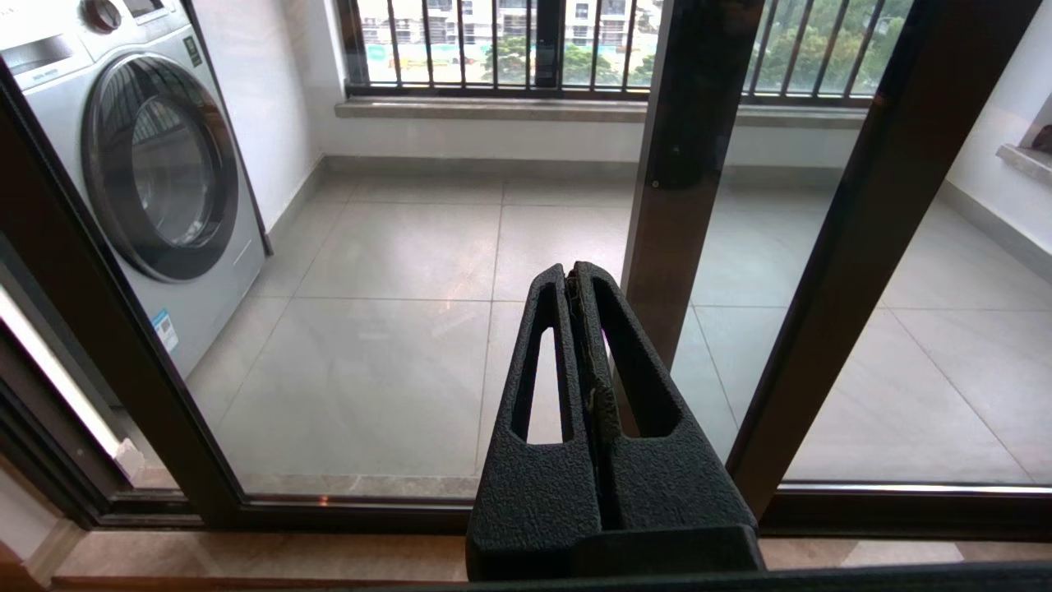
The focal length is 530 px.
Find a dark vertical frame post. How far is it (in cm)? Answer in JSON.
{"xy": [707, 35], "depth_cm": 48.4}
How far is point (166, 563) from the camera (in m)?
0.926
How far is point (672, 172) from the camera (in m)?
0.575
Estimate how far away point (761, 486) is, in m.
0.952
